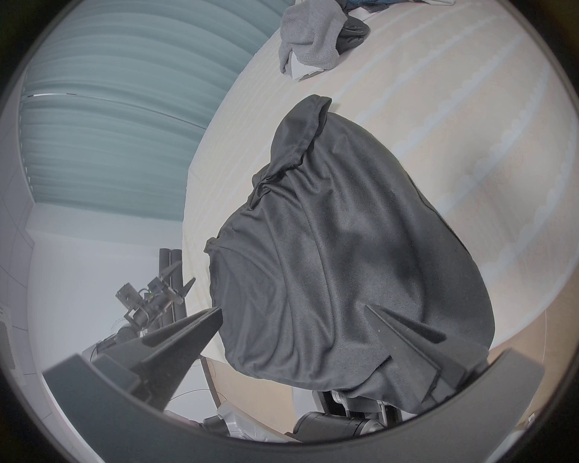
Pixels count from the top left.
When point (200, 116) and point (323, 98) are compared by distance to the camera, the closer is point (323, 98).
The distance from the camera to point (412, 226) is 0.116 m.
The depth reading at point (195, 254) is 0.629 m.
